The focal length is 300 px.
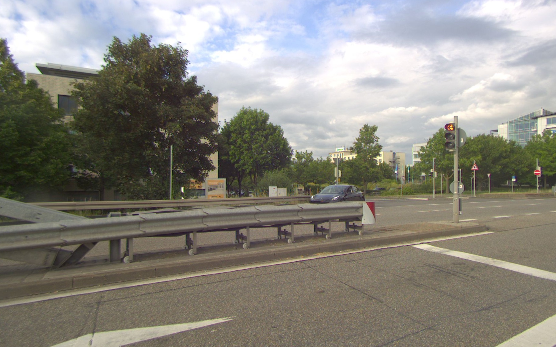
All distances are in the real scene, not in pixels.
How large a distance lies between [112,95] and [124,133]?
2.12 m

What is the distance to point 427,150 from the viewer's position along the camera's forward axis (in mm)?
52260

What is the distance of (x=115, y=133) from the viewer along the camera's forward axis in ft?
50.8

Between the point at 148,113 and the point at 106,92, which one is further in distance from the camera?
the point at 148,113

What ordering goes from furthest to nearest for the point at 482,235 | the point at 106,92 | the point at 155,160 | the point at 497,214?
the point at 155,160, the point at 106,92, the point at 497,214, the point at 482,235

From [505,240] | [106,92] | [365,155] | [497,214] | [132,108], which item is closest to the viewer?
[505,240]

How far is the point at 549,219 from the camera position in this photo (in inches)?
434

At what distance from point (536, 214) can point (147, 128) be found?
62.0 ft

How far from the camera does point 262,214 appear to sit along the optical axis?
5845 millimetres

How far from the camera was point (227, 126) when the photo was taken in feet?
143

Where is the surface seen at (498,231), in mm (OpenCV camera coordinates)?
(6095, 1536, 8302)

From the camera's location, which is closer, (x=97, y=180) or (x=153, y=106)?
(x=153, y=106)

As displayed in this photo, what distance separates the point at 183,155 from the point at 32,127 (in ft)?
37.8

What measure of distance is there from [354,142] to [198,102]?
43138 mm

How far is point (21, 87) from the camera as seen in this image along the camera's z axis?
20136mm

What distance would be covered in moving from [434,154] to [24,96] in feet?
171

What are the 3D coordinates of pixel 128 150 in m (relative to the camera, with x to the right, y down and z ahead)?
(-8.00, -1.16, 16.18)

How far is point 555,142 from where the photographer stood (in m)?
61.6

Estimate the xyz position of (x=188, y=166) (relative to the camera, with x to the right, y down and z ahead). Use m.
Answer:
(-5.11, -0.41, 17.32)

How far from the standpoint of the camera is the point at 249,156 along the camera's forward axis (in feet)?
141

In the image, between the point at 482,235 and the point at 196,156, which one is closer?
the point at 482,235

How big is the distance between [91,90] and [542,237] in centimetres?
1734

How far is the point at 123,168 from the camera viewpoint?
1559 cm
